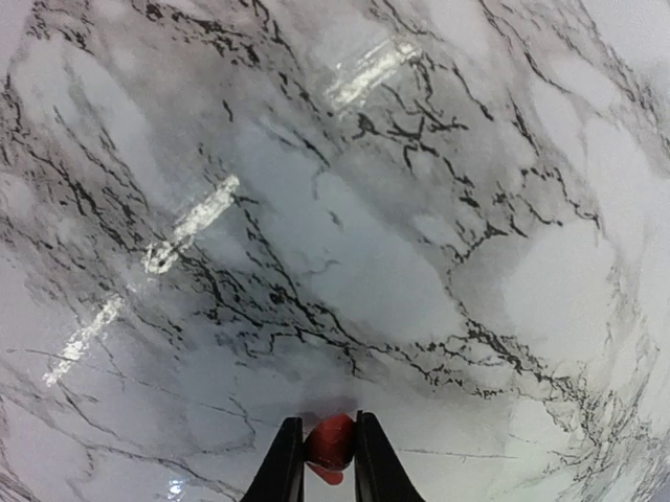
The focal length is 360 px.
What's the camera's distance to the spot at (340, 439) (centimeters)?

Roughly 9.1 centimeters from the viewpoint.

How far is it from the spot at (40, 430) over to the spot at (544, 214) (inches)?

Straight line: 7.2 inches.

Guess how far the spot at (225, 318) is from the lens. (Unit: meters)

0.086 meters or so.

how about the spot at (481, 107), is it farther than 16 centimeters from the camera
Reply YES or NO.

NO

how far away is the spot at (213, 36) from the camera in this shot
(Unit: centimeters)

It's about 6.5 centimeters away.

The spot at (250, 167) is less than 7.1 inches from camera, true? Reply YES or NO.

YES

